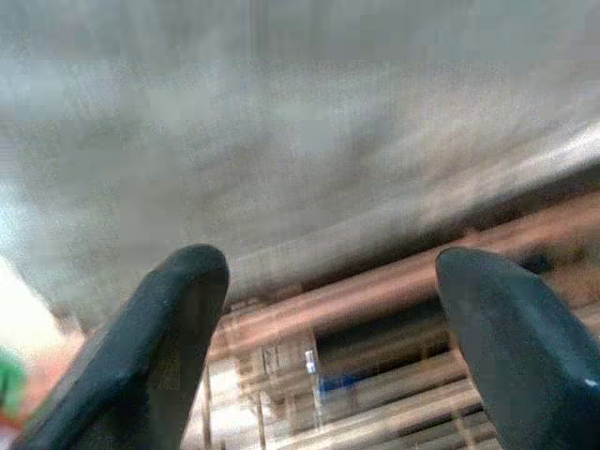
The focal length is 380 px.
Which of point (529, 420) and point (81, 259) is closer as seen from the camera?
point (529, 420)

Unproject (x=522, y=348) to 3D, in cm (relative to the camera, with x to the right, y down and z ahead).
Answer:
(3.8, 2.1, 6.5)

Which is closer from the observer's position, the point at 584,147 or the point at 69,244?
the point at 69,244

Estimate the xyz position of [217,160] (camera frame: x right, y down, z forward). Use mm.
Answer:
(-33, -24, 146)

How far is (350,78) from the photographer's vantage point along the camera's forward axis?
0.139m

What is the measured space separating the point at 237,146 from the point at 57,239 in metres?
0.083

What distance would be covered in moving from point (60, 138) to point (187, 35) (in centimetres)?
5.6

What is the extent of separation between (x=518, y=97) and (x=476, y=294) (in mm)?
127

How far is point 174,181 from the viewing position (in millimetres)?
147

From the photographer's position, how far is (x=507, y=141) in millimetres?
184

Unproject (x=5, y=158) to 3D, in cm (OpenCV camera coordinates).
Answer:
(-10.1, -2.2, 12.8)

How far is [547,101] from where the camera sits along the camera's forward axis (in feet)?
0.575

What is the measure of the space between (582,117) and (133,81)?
0.203 metres

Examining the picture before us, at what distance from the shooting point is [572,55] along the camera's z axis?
163 millimetres

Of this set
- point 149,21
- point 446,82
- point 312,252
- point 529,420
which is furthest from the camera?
point 312,252

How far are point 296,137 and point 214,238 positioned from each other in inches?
2.33

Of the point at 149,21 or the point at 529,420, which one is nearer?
the point at 529,420

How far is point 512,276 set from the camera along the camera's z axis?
7.4 centimetres

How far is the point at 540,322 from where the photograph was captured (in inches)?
2.48

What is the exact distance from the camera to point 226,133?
0.458 ft

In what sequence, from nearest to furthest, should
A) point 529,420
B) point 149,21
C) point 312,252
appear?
point 529,420
point 149,21
point 312,252

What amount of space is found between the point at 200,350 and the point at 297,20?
4.03 inches

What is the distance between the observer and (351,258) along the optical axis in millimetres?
210
